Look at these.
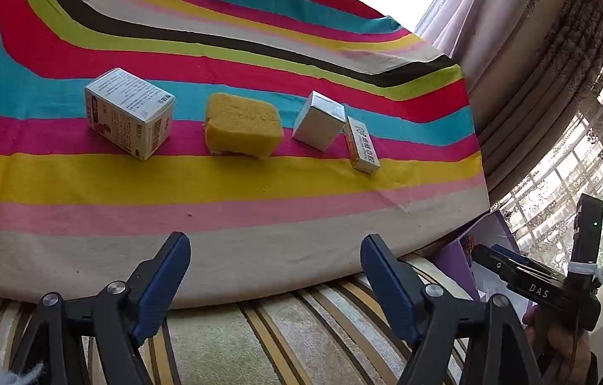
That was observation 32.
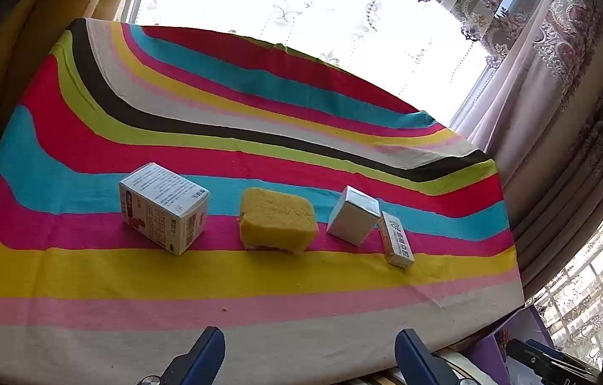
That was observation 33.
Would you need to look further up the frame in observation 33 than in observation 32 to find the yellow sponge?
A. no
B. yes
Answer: A
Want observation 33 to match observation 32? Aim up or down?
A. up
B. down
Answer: B
